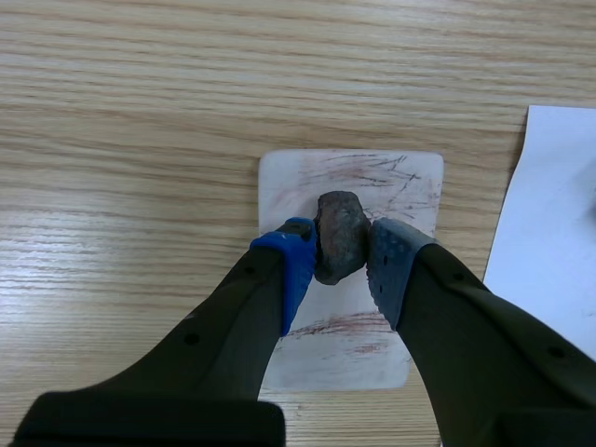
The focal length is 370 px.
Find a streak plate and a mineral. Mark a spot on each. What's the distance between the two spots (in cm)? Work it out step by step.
Streak plate: pixel (289, 185), depth ≈ 12.1 cm
Mineral: pixel (341, 236), depth ≈ 13.3 cm
Difference in the image plane ≈ 2.5 cm
Depth difference = 13.3 − 12.1 = 1.2 cm
Total distance = √(difference in the image plane² + depth difference²) = √(2.5² + 1.2²) = 2.8 cm
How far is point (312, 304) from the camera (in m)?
0.134
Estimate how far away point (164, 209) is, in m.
0.127
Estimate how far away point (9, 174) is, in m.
0.120
